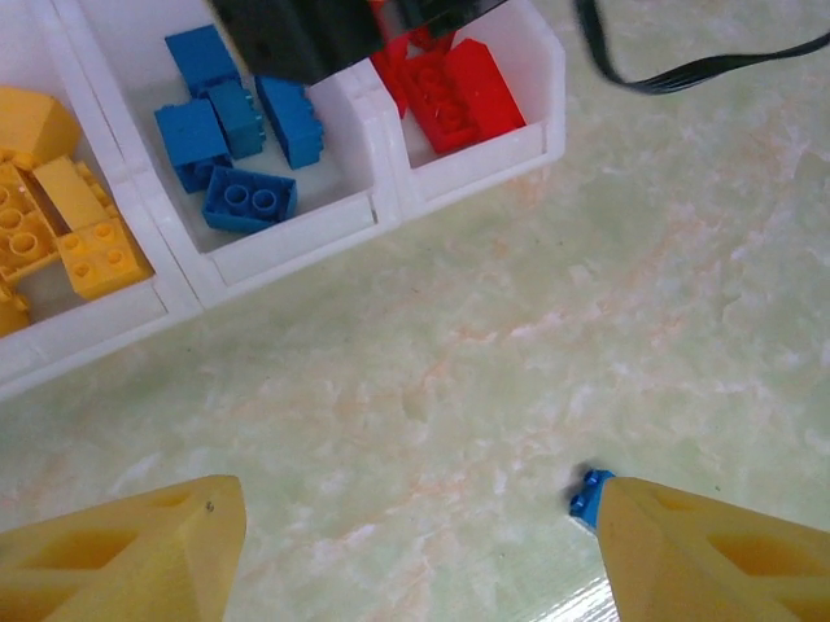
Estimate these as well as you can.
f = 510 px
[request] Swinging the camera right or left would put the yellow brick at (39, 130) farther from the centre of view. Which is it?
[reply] right
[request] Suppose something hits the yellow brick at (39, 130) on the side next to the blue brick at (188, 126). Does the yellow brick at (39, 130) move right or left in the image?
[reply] left
